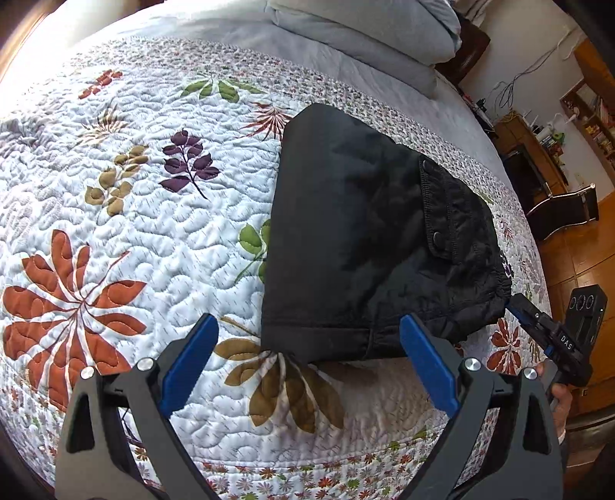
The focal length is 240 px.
Query: which is nearer, point (128, 274) or point (422, 123)
Result: point (128, 274)
Query: How much farther away does point (154, 109) sit than point (360, 277)?
Result: 0.091 m
Query: What's the camera's distance to point (427, 420)?
Result: 0.198 m
Query: Camera-to-point (183, 237) range?
Result: 0.184 m
Query: Using depth, how far is point (183, 237) from point (128, 274)?
Result: 0.059 m
Query: Distance of point (498, 145) from the lens?
Result: 1.279 m
